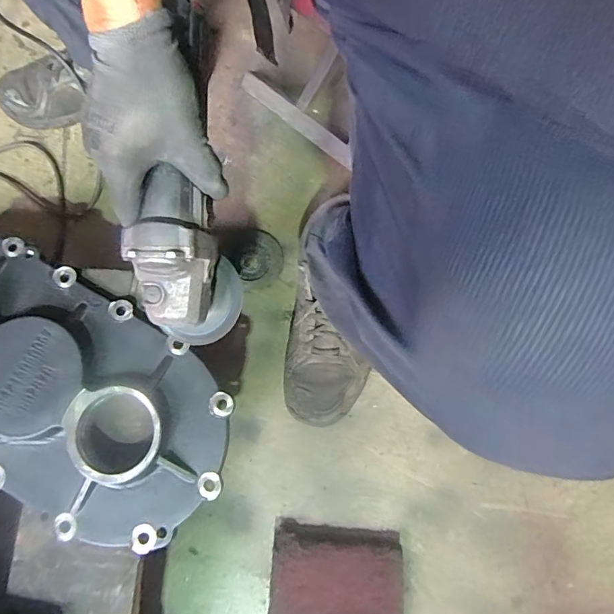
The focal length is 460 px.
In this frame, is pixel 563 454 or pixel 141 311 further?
pixel 141 311

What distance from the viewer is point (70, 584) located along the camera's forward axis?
0.418 metres

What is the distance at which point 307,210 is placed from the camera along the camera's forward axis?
0.658m

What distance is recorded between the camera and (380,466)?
58.0cm

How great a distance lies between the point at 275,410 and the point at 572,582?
15.63 inches

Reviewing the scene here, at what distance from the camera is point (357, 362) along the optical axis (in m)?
0.565

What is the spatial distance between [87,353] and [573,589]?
1.975 feet

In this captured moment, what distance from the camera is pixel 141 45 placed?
0.306 metres

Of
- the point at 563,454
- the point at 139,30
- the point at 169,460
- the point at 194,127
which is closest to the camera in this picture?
the point at 563,454

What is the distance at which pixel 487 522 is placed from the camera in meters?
0.567

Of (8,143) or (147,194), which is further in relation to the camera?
(8,143)

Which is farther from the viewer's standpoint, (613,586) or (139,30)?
(613,586)

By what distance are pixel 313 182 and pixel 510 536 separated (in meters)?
0.517

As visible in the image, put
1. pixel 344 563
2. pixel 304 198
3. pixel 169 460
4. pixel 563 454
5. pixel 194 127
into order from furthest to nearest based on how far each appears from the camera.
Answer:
pixel 304 198
pixel 344 563
pixel 169 460
pixel 194 127
pixel 563 454

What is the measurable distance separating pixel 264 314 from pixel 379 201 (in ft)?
1.396

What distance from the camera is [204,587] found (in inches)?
21.50

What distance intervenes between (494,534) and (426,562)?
8.7cm

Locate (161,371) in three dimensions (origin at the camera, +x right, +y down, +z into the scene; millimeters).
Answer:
(-144, 63, 450)

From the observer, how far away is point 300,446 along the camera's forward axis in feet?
1.927

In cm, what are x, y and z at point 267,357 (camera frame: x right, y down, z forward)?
(-5.4, 6.6, 61.3)

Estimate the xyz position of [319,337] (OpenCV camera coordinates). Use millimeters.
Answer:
(13, 35, 543)

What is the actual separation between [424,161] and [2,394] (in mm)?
432

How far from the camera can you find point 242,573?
0.551 metres
